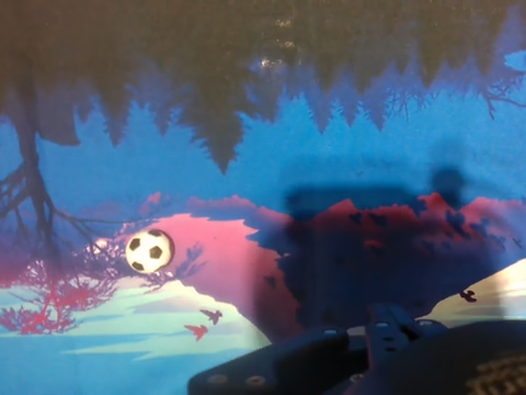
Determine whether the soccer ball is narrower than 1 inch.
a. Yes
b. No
b
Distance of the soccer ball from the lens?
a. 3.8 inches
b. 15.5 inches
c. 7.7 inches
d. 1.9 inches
b
